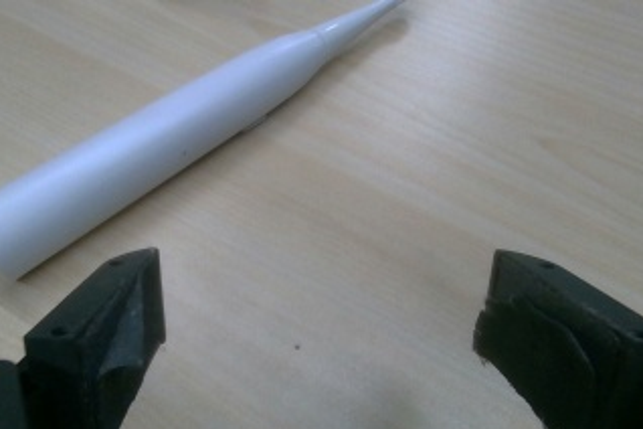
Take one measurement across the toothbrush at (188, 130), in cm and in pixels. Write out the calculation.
Physical size ≈ 2.5 cm
Edges: (168, 93), (203, 155)
Size in pixels = √((203 - 168)² + (155 - 93)²) = 71 px
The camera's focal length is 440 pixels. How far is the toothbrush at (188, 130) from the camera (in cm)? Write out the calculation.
Depth = focal length × physical size / size in pixels = 440 × 2.5 / 71 = 15.5 cm
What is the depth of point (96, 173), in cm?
14.4
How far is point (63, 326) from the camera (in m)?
0.064
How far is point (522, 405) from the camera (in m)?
0.132
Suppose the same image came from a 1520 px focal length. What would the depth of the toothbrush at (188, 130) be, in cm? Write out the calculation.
Depth = focal length × physical size / size in pixels = 1520 × 2.5 / 71 = 53.5 cm
